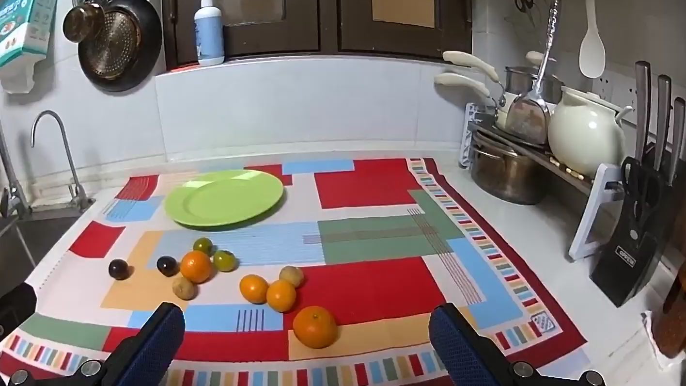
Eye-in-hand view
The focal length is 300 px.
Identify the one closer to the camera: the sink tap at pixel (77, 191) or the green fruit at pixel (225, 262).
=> The green fruit.
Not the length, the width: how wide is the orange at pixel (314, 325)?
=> 3.8 centimetres.
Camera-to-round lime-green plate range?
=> 54.0 centimetres.
